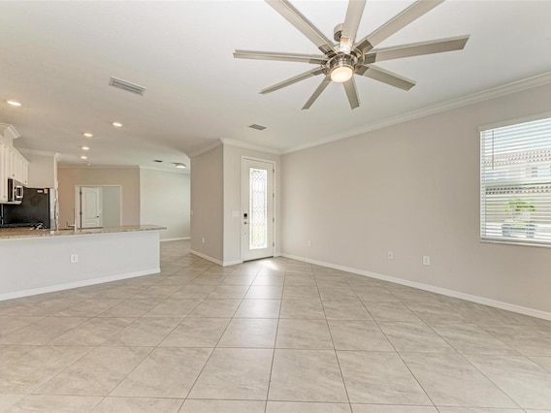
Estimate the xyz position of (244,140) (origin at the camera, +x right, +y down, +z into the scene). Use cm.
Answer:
(-62, -140, 493)

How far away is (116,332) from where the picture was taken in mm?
2386

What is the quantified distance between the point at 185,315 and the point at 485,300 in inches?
145

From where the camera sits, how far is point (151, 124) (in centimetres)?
411

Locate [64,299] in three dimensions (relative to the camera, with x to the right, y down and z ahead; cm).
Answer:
(-284, 125, 330)

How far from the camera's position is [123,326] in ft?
8.21

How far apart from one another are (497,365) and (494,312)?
46.5 inches

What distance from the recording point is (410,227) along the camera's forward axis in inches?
139

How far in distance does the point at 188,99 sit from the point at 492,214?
4.16m

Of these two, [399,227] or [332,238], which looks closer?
[399,227]

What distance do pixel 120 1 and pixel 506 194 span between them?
4.21m

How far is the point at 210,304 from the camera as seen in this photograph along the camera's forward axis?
3.00 m

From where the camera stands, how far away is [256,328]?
2.40 metres

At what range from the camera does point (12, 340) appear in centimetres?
227

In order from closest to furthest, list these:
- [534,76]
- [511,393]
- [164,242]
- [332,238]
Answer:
[511,393]
[534,76]
[332,238]
[164,242]

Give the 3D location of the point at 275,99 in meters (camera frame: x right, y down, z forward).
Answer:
(0.00, -1.41, 3.06)

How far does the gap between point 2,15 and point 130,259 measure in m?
3.48

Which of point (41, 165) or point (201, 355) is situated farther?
point (41, 165)

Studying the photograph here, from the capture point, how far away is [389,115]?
3.57 m

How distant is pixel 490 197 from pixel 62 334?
4.97m

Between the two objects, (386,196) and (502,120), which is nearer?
(502,120)

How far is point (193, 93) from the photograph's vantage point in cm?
296

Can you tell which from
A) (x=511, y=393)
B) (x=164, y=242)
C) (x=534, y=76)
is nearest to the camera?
(x=511, y=393)
